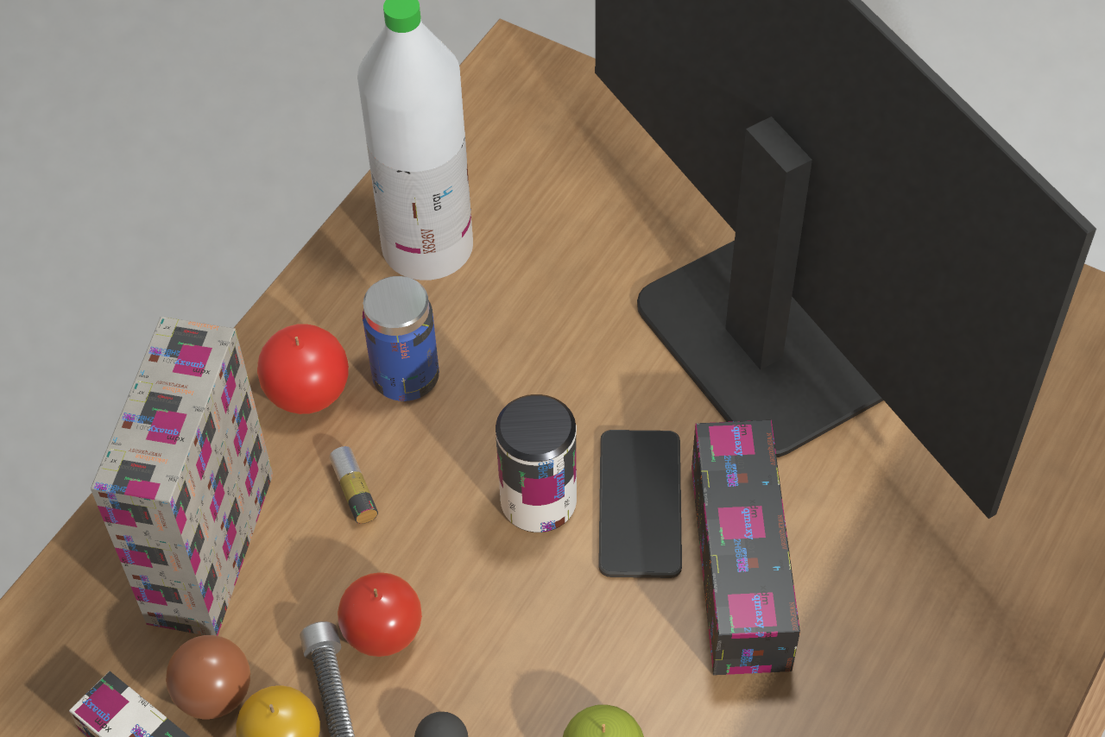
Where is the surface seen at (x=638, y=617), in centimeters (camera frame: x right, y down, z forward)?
(7.2, 20.8, 156.1)

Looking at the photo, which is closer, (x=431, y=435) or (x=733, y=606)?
(x=733, y=606)

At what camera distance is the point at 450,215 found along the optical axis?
1707mm

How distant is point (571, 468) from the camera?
1.55m

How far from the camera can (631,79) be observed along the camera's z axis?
5.635 feet

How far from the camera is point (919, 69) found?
1287 mm

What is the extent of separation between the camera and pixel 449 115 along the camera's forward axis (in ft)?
5.28

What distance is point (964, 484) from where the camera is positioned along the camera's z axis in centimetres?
150.5

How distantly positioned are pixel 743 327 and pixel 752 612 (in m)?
0.30

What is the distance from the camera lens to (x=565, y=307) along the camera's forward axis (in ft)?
5.74

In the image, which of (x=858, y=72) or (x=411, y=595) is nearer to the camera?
(x=858, y=72)

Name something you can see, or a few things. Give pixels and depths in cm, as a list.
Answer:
- battery (353,485): 161.5 cm
- box (744,549): 151.4 cm

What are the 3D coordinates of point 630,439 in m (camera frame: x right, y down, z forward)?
(0.069, 0.063, 1.653)

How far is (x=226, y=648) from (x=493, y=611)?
0.739ft

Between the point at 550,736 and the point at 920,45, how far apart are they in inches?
63.22

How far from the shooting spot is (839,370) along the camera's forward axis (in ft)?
5.55

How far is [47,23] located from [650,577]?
167.8 cm

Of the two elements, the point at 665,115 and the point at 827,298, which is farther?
the point at 665,115
